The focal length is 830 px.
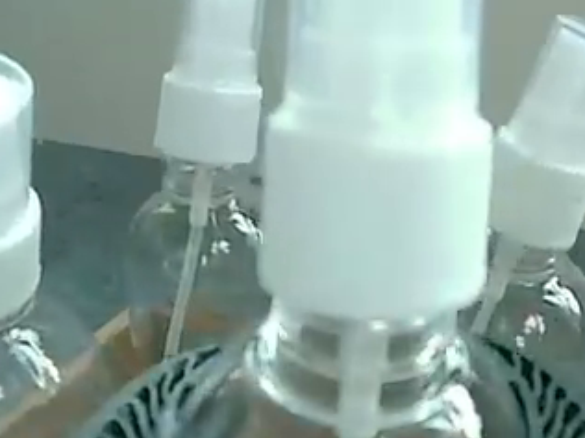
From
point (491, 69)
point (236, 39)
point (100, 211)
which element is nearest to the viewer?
point (236, 39)

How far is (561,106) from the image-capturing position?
147 millimetres

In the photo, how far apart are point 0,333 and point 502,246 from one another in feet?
0.298

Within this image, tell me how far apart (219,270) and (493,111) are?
213 mm

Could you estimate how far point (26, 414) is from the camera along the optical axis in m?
0.161

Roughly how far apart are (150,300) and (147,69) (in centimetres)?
25.2

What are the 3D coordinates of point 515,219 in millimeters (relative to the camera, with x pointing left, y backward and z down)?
(-42, -154, 0)

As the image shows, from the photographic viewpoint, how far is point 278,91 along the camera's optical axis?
0.411m

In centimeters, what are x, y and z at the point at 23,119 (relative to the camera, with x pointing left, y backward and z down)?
(3.9, -12.6, -1.5)

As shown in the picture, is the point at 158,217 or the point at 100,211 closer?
the point at 158,217

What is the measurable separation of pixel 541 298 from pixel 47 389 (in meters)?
0.096

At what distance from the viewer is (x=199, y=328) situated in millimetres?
205

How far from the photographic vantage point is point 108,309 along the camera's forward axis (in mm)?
328

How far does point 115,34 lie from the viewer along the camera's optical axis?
432 mm

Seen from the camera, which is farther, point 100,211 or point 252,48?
point 100,211

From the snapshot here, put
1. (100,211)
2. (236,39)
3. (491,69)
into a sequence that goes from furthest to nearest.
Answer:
(100,211) → (491,69) → (236,39)

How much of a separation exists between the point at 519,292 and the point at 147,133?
0.315m

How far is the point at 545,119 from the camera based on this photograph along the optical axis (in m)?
0.149

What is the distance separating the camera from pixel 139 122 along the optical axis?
17.66 inches

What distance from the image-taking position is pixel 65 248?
0.369 meters

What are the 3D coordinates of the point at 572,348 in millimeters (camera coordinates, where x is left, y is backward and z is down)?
(-58, -169, 27)

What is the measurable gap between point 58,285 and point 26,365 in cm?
19.5
